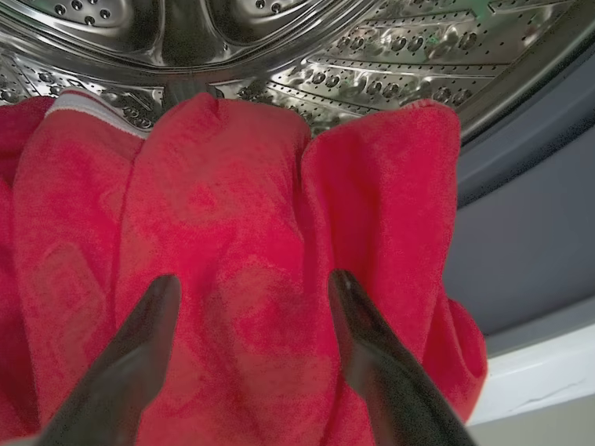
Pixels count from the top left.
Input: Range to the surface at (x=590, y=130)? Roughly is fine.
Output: 12 cm from the camera.
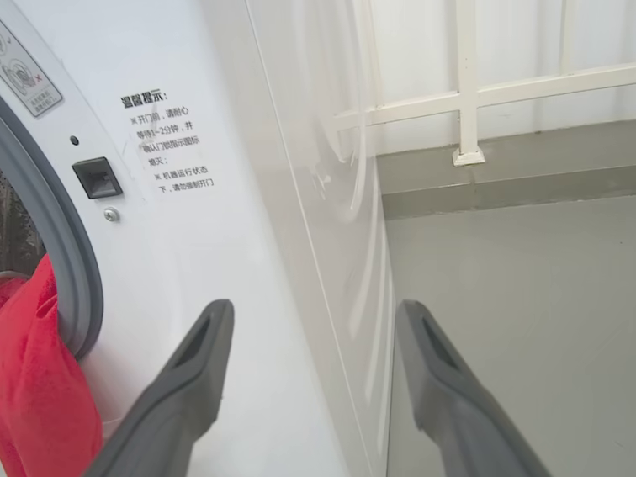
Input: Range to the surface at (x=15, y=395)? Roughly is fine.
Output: 29 cm from the camera.
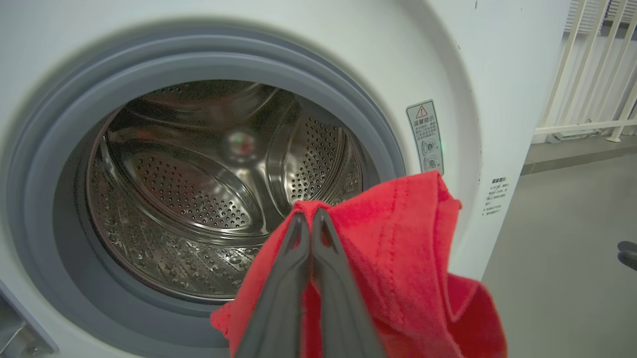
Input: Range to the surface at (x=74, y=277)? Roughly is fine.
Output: 19 cm from the camera.
